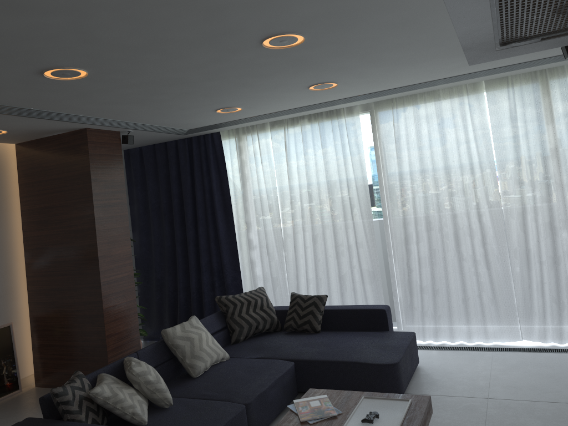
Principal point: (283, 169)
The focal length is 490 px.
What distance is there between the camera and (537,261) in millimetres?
4624

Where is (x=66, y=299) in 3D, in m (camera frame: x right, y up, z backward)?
(-2.18, -1.31, -4.90)

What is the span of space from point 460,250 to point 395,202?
2.62 ft

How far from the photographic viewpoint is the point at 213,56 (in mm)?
3004

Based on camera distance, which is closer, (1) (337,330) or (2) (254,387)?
(2) (254,387)

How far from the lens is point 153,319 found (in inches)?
256

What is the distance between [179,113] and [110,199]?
1.17 meters

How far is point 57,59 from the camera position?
2.74 meters

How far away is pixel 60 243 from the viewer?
4940mm

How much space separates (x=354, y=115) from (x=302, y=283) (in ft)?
6.59

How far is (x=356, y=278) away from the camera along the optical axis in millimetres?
5413

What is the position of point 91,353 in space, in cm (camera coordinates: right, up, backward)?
(-186, -178, -475)

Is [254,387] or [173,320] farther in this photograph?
[173,320]

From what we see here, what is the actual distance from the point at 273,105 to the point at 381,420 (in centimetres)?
293

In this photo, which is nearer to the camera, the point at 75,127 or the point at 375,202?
the point at 75,127

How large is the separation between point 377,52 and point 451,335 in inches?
122

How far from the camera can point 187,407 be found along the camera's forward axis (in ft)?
10.9

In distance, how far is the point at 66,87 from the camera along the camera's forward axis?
10.9 feet

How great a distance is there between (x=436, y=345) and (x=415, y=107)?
7.92 feet

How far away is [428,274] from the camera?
199 inches

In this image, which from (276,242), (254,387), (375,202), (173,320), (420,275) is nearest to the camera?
(254,387)

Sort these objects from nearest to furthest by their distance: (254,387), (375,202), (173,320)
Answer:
(254,387) < (375,202) < (173,320)

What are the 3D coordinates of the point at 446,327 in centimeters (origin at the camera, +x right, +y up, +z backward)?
(165, -160, -496)
